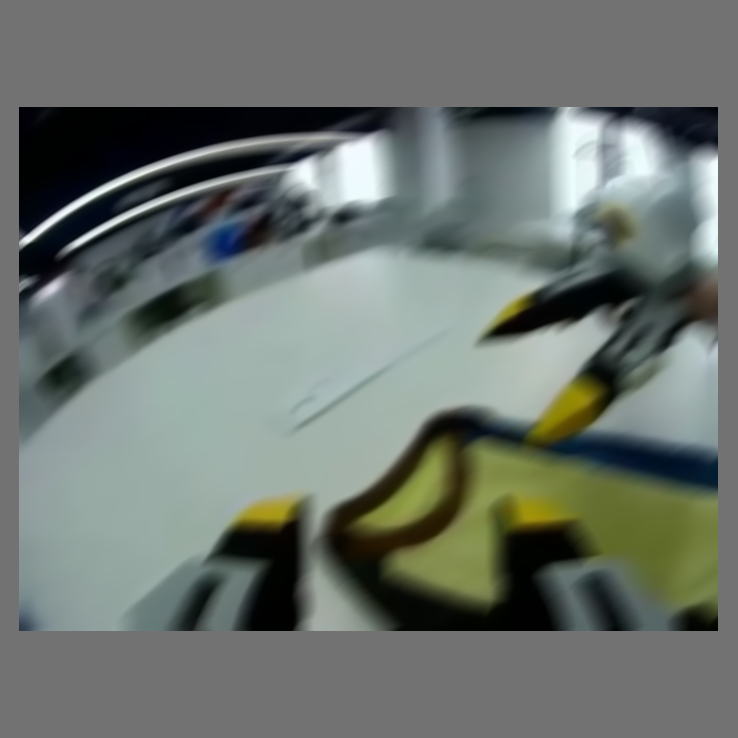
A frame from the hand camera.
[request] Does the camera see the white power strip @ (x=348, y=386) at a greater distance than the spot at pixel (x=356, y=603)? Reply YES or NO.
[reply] YES
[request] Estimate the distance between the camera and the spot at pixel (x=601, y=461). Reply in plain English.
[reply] Estimated at 18.2 cm.
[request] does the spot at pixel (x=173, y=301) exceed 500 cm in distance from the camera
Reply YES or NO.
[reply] NO
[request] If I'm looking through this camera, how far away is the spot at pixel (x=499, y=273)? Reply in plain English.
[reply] Around 67.8 cm.
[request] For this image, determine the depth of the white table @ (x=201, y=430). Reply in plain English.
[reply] It's roughly 30.2 cm from the lens.
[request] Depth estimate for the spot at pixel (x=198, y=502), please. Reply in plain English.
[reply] I'd say 21.7 cm.
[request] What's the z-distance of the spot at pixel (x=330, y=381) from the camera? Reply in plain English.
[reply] Maybe 35.3 cm.
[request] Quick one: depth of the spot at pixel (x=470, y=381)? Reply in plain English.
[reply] Depth: 31.7 cm.
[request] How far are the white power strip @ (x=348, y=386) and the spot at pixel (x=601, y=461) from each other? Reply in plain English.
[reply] Around 28.5 cm.
